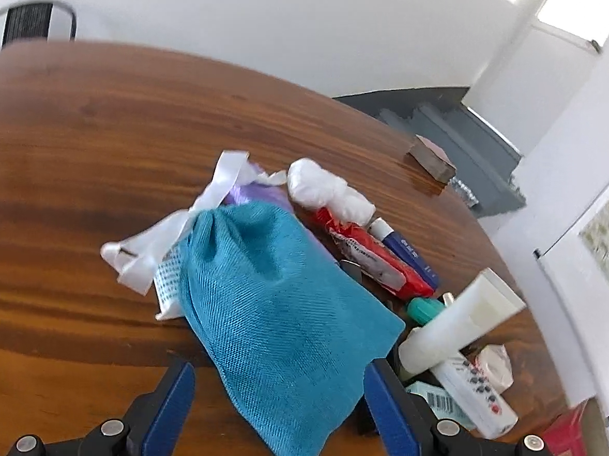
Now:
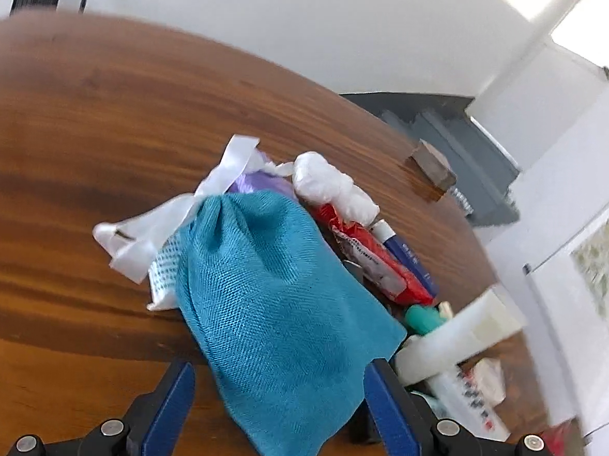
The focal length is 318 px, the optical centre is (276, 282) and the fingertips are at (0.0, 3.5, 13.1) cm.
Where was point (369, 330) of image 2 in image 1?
[367, 328]
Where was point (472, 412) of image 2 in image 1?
[478, 398]
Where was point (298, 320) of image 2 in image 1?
[292, 318]
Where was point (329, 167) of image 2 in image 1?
[321, 172]
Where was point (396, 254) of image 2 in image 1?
[395, 250]
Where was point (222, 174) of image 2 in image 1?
[215, 189]
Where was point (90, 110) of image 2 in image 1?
[87, 138]
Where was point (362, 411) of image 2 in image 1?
[362, 408]
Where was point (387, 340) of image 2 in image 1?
[385, 337]
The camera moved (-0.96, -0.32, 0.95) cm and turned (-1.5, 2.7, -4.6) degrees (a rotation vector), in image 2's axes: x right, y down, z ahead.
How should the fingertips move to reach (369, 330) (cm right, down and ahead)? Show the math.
In image 1: (367, 328)
Lens distortion: too large to triangulate
Estimated depth ≈ 15.0 cm
Right of the camera ≈ 4.6 cm
Down from the camera ≈ 2.4 cm
Offset = (right, down, depth) - fingertips = (4.6, 2.4, 15.0) - (0.0, 3.5, 13.1) = (4.6, -1.1, 1.9) cm
If I closed now, would that point be between the fingertips? no
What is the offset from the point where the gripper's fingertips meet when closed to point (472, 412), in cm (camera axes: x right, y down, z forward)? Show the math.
In image 1: (478, 398)
Lens distortion: too large to triangulate
Estimated depth ≈ 15.4 cm
Right of the camera ≈ 11.8 cm
Down from the camera ≈ 7.9 cm
Offset = (right, down, depth) - fingertips = (11.8, 7.9, 15.4) - (0.0, 3.5, 13.1) = (11.8, 4.4, 2.3) cm
If I closed now, would that point be between the fingertips? no
